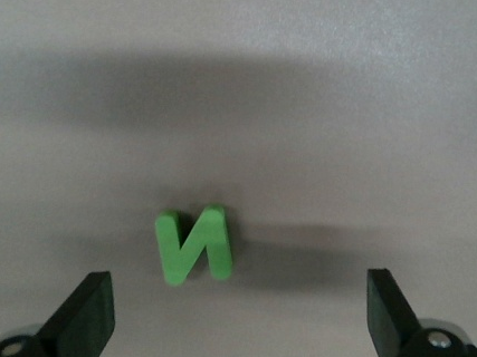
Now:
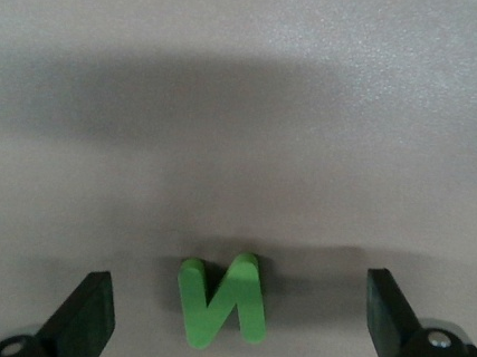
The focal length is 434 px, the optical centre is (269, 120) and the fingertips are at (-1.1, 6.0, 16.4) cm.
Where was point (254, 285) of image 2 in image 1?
[220, 229]
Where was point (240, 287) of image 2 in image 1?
[209, 231]
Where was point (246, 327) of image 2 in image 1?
[214, 264]
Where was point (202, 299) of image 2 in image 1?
[176, 242]
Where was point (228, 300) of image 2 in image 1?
[198, 243]
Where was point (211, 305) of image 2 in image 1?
[184, 247]
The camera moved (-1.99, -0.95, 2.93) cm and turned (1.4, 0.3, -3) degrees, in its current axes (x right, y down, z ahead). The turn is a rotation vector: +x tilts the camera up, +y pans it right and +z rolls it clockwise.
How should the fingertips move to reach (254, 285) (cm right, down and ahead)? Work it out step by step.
In image 1: (220, 229)
Lens distortion: small
Without the rotation = (220, 229) rotated by (-1.4, -0.3, 3) degrees = (211, 238)
Disparity in y = 238 - 285 = -47 px
Pixels from centre = 238 - 120 = 118 px
Depth = (focal length * move down - pixels from centre * move ahead) / disparity = (434 * (-0.95) - 118 * 2.93) / (-47) = (-412.3 - 345.74) / (-47) = -758.04 / (-47) = 16.1 cm
Right of the camera = (x - centre x) * depth / focal length = (254 - 269) * 16.1 / 434 = -0.6 cm
Down from the camera = (y - centre y) * depth / focal length = (285 - 120) * 16.1 / 434 = 6.1 cm
Offset = (right, down, depth) - fingertips = (-0.6, 6.1, 16.1) - (-1.1, 6.0, 16.4) = (0.5, 0.1, -0.3) cm
Between the fingers? yes
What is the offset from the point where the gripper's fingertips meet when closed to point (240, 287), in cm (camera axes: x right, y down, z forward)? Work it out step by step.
In image 1: (209, 231)
Lens distortion: small
Without the rotation = (209, 231) rotated by (-1.4, -0.3, 3) degrees = (200, 239)
Disparity in y = 239 - 287 = -48 px
Pixels from centre = 239 - 120 = 119 px
Depth = (focal length * move down - pixels from centre * move ahead) / disparity = (434 * (-0.95) - 119 * 2.93) / (-48) = (-412.3 - 348.67) / (-48) = -760.97 / (-48) = 15.9 cm
Right of the camera = (x - centre x) * depth / focal length = (240 - 269) * 15.9 / 434 = -1.1 cm
Down from the camera = (y - centre y) * depth / focal length = (287 - 120) * 15.9 / 434 = 6.1 cm
Offset = (right, down, depth) - fingertips = (-1.1, 6.1, 15.9) - (-1.1, 6.0, 16.4) = (0.0, 0.1, -0.5) cm
Between the fingers? yes
